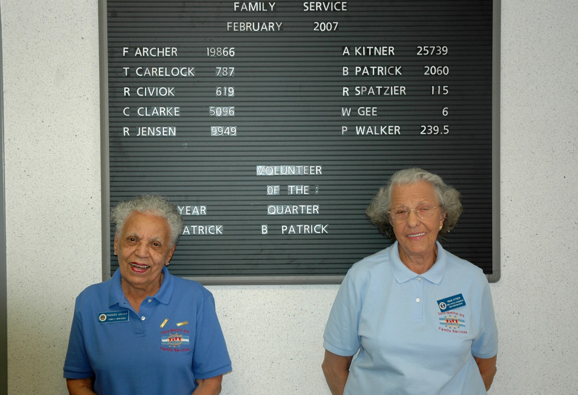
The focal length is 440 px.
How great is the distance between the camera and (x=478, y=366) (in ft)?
5.59

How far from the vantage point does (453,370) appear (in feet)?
4.93

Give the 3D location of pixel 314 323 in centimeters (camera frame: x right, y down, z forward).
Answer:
(11, 54, 188)

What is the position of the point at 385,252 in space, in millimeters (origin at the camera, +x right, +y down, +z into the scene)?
(372, 211, 1673)

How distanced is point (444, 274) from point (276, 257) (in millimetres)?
661

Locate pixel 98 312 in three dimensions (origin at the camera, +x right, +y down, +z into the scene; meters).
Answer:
(-0.68, 0.42, 1.57)

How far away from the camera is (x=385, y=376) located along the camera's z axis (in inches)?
59.9

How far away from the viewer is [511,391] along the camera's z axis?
190 centimetres

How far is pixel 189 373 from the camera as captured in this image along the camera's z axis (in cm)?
159

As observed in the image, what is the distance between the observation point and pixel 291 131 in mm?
1813

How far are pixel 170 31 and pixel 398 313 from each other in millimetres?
1408

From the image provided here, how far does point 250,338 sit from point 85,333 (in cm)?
65

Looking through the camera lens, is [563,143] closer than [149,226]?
No

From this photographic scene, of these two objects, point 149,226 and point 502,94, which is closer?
point 149,226

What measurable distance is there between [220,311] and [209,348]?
0.84 feet

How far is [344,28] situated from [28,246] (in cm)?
159

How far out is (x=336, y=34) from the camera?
5.91ft

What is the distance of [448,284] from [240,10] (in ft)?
4.41

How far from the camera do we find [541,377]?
6.23 feet

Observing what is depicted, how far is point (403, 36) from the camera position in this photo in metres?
1.81
